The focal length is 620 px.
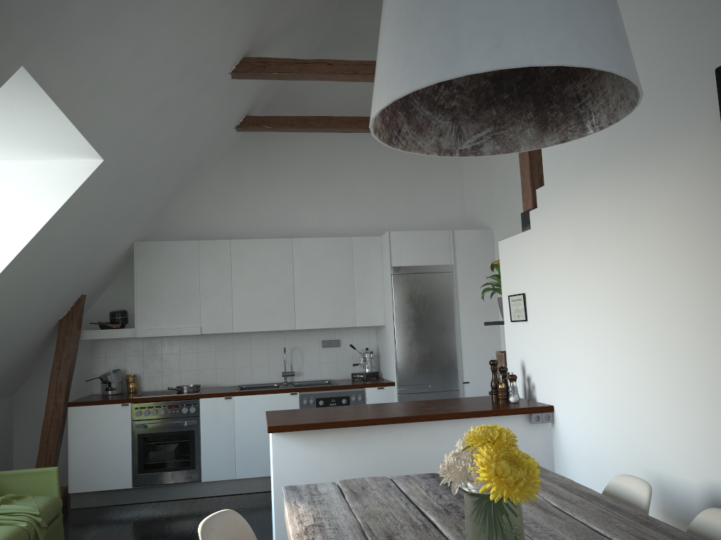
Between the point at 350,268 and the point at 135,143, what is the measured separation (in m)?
2.59

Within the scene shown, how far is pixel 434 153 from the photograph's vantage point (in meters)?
1.97

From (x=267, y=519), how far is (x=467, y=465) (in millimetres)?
3682

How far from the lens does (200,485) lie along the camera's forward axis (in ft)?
18.3

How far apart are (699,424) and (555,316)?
1234 mm

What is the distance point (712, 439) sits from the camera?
241 centimetres

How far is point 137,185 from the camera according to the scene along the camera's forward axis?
4.91 meters

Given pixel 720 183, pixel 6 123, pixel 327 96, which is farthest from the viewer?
pixel 327 96

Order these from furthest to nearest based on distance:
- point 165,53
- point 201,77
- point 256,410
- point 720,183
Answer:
point 256,410, point 201,77, point 165,53, point 720,183

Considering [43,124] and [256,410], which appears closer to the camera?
[43,124]

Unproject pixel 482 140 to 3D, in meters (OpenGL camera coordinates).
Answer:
(0.39, 0.42, -2.00)

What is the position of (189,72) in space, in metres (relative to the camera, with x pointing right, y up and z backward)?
(-1.16, 1.34, -4.23)

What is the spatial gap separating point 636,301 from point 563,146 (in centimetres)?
105

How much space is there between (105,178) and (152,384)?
2.71m

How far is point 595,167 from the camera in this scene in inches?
125

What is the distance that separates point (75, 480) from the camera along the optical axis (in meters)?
5.37

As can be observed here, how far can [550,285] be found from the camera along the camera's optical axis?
369 centimetres

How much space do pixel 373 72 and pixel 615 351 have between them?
3116 millimetres

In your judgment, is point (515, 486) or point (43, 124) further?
point (43, 124)

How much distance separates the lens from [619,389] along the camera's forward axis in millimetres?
3021

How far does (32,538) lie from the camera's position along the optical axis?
354 centimetres

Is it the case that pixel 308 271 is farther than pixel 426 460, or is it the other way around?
pixel 308 271

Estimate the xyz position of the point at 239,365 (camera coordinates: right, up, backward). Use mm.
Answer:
(-1249, -981, -6420)
